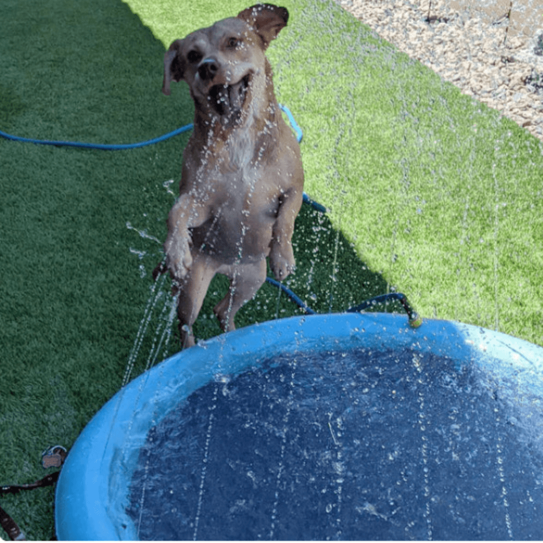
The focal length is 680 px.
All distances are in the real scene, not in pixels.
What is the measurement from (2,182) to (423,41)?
3.91m

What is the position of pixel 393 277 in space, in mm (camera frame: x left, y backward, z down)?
(-661, -3654, 34)

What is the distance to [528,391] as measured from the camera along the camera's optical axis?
2473mm

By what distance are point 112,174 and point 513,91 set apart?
3.32 metres

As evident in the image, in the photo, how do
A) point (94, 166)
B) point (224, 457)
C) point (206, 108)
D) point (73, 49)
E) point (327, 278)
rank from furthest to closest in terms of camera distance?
point (73, 49) > point (94, 166) > point (327, 278) > point (224, 457) > point (206, 108)

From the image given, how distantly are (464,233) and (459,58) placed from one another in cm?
260

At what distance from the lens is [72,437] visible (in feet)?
8.80

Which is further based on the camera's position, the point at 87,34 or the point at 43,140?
the point at 87,34

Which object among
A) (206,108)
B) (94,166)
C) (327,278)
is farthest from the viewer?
(94,166)

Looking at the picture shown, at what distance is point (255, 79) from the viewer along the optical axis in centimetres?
184

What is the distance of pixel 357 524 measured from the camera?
6.65ft

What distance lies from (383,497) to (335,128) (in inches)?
132

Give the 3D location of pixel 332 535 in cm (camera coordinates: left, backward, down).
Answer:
(-18, -200, 78)

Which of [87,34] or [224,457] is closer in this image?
[224,457]

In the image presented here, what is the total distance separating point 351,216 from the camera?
4.13 m

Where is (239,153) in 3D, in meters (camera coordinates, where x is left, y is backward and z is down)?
(0.10, -1.99, -0.35)

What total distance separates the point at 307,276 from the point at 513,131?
2371 millimetres

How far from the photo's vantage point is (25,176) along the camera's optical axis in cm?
448

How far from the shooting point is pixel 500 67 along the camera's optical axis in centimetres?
588

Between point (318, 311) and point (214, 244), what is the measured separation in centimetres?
130

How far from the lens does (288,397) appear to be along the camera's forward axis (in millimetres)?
2438

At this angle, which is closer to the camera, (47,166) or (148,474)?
(148,474)

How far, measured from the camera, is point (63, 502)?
202cm
